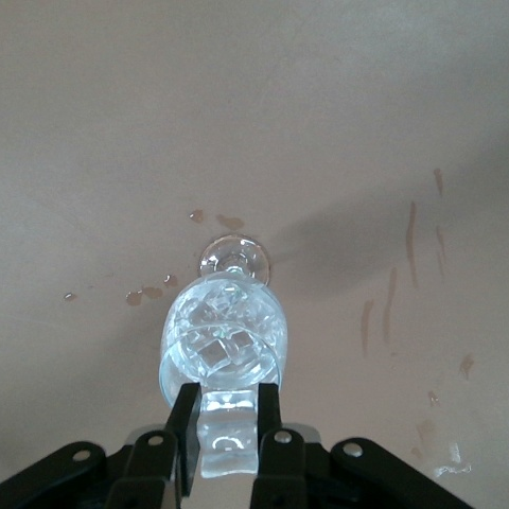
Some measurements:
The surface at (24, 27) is 0 mm above the table.
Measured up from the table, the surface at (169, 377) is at 221 mm.
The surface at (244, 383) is 226 mm above the table.
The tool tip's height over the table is 241 mm.
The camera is 384 mm above the table.
